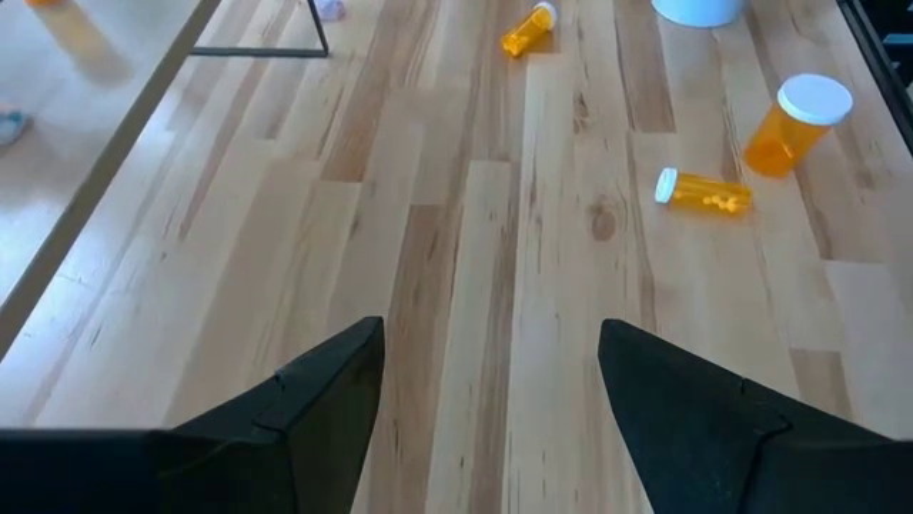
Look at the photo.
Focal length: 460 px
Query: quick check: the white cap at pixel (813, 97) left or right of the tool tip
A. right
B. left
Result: A. right
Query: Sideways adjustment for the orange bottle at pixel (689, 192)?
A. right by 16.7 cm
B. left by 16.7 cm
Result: A. right by 16.7 cm
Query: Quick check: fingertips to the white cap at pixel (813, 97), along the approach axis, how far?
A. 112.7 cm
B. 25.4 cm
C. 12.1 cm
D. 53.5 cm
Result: B. 25.4 cm
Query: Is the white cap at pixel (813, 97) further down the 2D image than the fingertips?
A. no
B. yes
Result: A. no
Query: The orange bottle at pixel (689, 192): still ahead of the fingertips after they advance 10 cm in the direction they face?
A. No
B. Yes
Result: B. Yes
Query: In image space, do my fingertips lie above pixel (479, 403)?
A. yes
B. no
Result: A. yes
